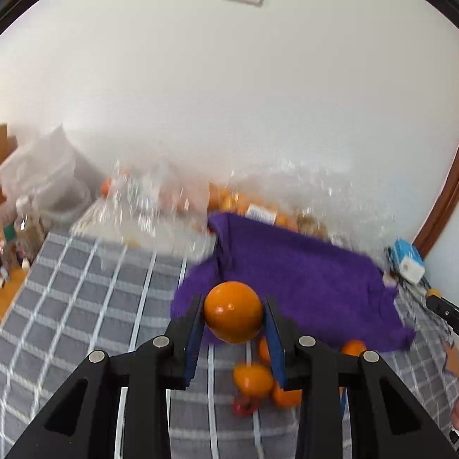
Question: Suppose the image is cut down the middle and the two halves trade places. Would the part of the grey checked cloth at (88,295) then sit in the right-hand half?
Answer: yes

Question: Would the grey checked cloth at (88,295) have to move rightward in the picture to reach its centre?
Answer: yes

